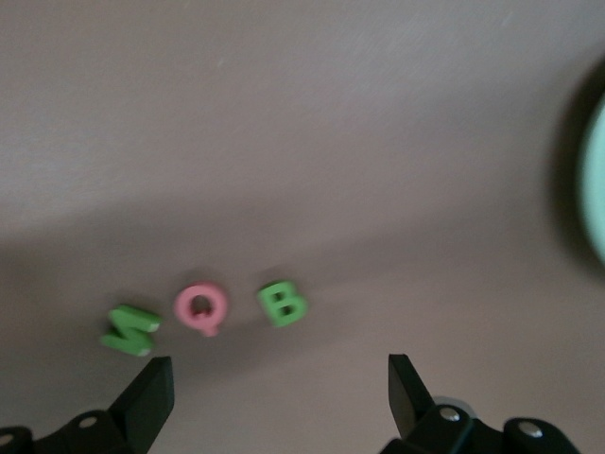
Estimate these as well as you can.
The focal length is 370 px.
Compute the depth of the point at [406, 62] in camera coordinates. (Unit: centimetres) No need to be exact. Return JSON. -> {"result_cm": 23}
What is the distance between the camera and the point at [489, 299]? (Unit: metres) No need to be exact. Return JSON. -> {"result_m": 0.27}
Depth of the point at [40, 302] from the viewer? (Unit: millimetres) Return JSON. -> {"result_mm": 248}
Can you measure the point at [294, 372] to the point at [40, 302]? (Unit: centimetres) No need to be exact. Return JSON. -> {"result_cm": 18}
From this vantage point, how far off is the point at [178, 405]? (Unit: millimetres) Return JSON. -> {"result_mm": 273}
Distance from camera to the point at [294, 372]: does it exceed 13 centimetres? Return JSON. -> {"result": true}
